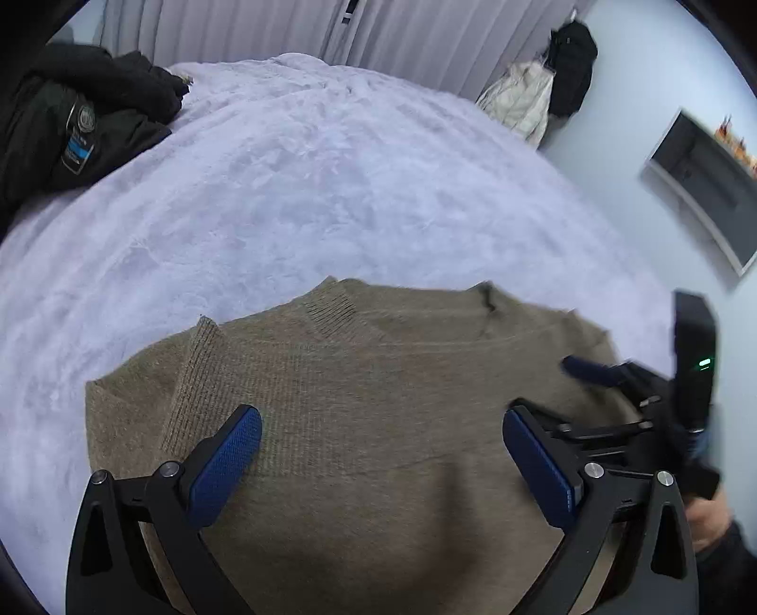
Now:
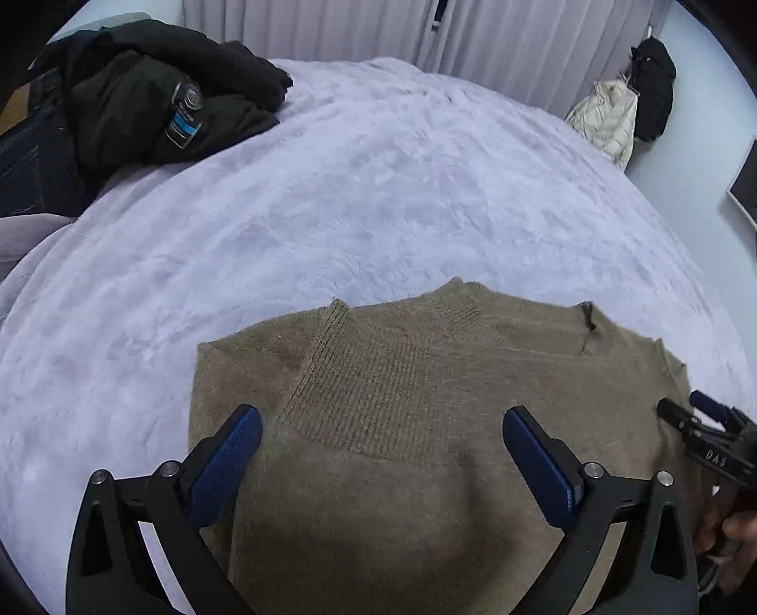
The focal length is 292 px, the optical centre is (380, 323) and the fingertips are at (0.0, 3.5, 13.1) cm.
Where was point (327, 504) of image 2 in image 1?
[220, 526]
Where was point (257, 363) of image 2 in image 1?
[140, 392]
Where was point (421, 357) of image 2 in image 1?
[293, 365]
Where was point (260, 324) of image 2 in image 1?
[141, 353]
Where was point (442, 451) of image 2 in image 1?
[326, 462]
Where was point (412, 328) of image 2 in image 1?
[282, 336]
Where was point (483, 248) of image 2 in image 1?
[363, 239]
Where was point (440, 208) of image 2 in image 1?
[318, 204]
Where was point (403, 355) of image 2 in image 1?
[274, 365]
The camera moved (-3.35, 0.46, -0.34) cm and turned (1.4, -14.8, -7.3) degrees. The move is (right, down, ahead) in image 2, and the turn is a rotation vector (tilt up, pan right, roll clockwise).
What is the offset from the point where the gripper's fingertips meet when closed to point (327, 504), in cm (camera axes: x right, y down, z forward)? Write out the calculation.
Match in image 1: (220, 526)
Lens distortion: too large to triangulate
Estimated depth ≈ 11.0 cm
Right of the camera ≈ -2.4 cm
Down from the camera ≈ 8.0 cm
Offset = (right, down, depth) − fingertips = (-2.4, 8.0, 11.0) − (0.0, 3.5, 13.1) = (-2.4, 4.5, -2.1) cm
Would closing now pinch that exact spot? no
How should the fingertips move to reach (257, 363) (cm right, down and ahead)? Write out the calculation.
Match in image 1: (140, 392)
Lens distortion: too large to triangulate
Estimated depth ≈ 14.7 cm
Right of the camera ≈ -6.7 cm
Down from the camera ≈ 2.2 cm
Offset = (right, down, depth) − fingertips = (-6.7, 2.2, 14.7) − (0.0, 3.5, 13.1) = (-6.7, -1.3, 1.6) cm
Would closing now pinch that exact spot? no
